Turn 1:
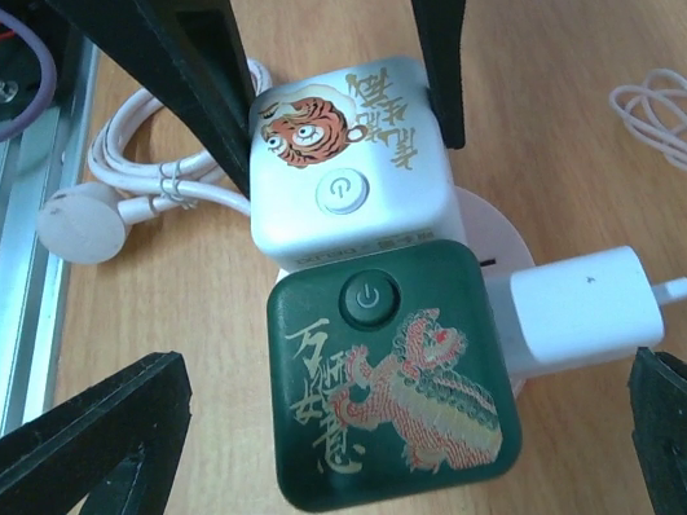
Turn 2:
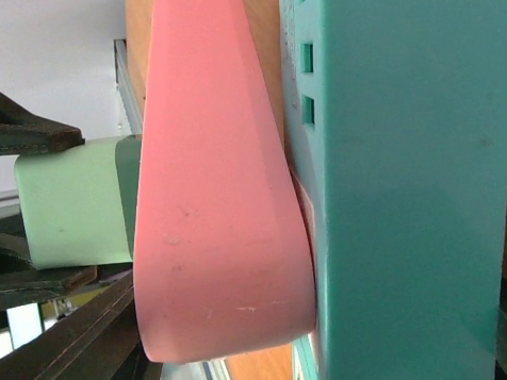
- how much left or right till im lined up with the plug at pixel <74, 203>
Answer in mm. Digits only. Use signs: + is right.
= -76
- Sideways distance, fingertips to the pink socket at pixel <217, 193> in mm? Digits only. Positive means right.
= -18
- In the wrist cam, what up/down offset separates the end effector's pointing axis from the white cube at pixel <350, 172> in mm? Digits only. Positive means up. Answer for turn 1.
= +19
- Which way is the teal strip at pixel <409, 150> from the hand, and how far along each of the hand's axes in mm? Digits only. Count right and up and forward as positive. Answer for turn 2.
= [+14, +44, -17]
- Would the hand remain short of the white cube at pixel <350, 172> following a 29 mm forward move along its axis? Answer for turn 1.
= yes
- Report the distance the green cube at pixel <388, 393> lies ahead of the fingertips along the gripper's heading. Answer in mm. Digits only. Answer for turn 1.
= 13
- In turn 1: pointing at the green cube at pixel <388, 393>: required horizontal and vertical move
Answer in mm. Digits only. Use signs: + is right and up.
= [-4, -17]
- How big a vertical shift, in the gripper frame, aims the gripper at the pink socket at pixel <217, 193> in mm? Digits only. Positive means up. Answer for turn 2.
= +28
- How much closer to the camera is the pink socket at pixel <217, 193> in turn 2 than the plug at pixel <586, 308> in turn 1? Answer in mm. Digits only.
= 53
